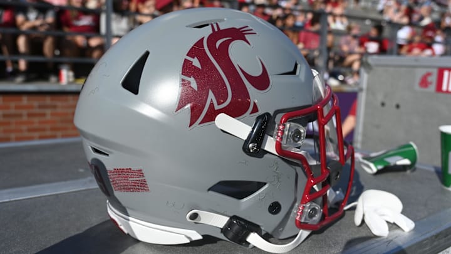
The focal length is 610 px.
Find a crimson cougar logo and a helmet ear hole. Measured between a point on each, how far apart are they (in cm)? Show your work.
Crimson cougar logo: pixel (218, 78), depth: about 65.3 cm
Helmet ear hole: pixel (237, 188), depth: about 71.3 cm
Difference across the image: about 12.6 cm
Depth difference = 71.3 - 65.3 = 6.0 cm
Total distance = sqrt(difference across the image^2 + depth difference^2) = sqrt(12.6^2 + 6.0^2) = 14.0 cm
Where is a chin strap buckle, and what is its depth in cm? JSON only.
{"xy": [239, 230], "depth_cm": 67.0}
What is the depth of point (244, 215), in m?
0.68
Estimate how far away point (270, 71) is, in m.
0.68
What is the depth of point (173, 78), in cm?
64.7
